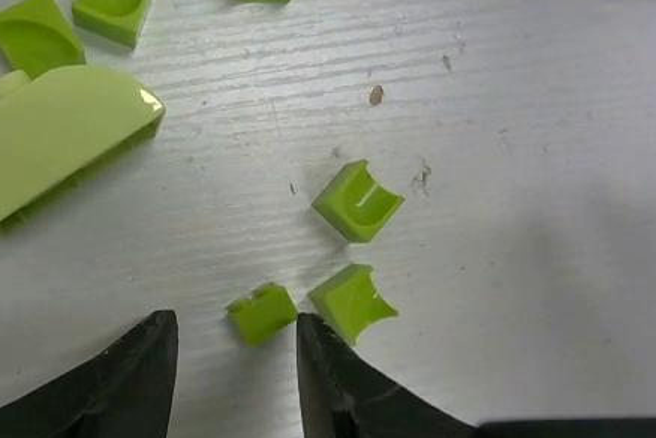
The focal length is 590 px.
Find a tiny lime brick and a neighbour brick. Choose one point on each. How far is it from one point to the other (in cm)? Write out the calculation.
Tiny lime brick: pixel (261, 314), depth ≈ 15.4 cm
Neighbour brick: pixel (354, 302), depth ≈ 15.5 cm
Offset in the image plane ≈ 2.5 cm
Depth offset = 15.5 - 15.4 = 0.1 cm
Total distance = sqrt(offset in the image plane^2 + depth offset^2) = sqrt(2.5^2 + 0.1^2) = 2.5 cm
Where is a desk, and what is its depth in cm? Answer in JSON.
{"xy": [563, 192], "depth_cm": 18.2}
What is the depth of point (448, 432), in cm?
7.3
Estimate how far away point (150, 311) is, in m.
0.15
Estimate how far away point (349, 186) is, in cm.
15.3
